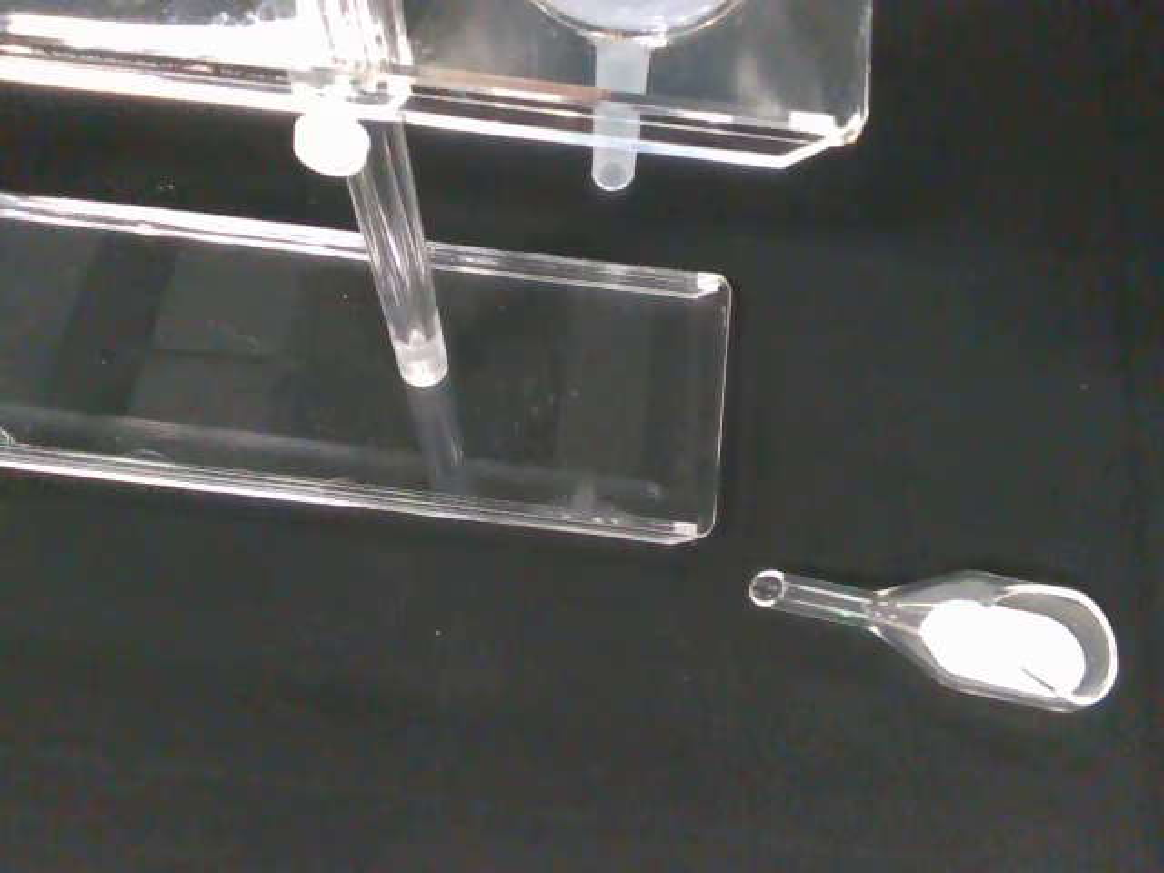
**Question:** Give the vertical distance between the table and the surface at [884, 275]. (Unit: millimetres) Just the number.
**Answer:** 0

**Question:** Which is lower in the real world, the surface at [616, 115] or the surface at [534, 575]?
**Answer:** surface at [534, 575]

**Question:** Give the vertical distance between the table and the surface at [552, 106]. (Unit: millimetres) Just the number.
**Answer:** 180

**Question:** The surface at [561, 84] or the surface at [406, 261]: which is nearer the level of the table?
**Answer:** surface at [406, 261]

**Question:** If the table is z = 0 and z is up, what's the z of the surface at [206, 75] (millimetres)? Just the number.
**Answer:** 180

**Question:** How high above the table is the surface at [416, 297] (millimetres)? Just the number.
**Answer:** 59

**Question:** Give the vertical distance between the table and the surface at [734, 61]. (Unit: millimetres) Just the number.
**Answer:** 185

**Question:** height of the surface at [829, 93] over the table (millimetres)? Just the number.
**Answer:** 185

